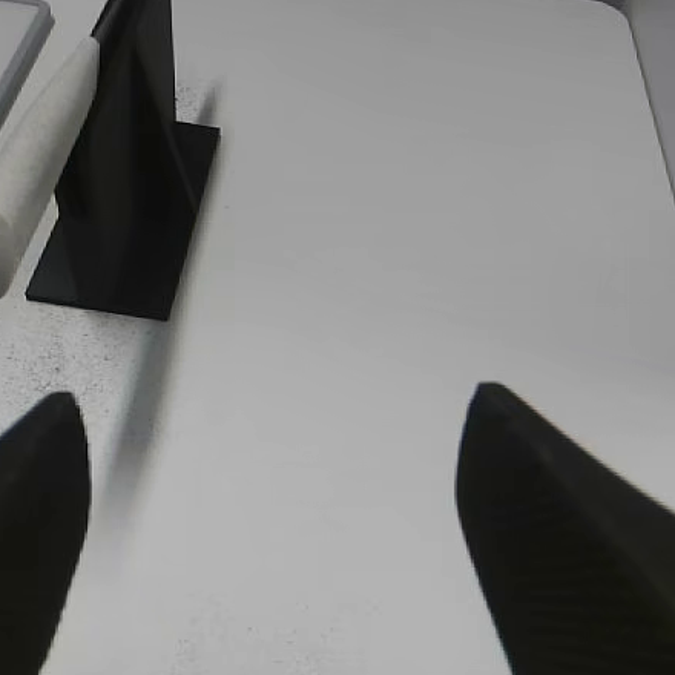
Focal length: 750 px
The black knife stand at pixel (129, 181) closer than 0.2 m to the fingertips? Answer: No
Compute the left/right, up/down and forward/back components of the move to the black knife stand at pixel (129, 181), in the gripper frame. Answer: Left by 0.074 m / down by 0.038 m / forward by 0.289 m
